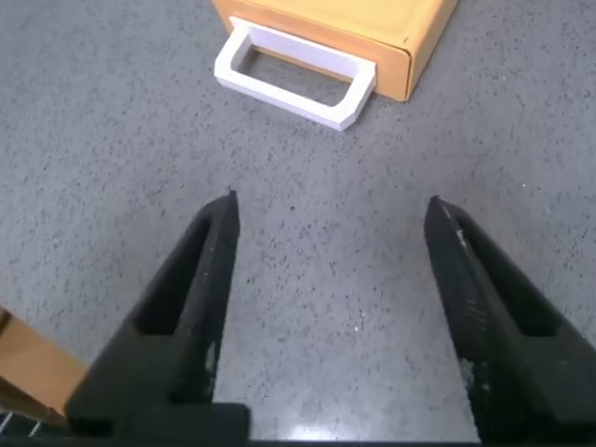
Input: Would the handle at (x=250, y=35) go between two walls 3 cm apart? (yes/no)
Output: No.
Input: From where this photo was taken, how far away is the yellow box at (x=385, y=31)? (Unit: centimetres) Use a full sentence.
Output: The depth of the yellow box at (x=385, y=31) is 31.5 cm.
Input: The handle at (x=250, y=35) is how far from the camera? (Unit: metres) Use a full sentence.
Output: Measured from the camera, the handle at (x=250, y=35) is 0.387 m away.
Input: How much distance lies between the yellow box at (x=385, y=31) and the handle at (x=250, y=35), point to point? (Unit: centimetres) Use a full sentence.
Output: The yellow box at (x=385, y=31) and the handle at (x=250, y=35) are 13.9 cm apart.
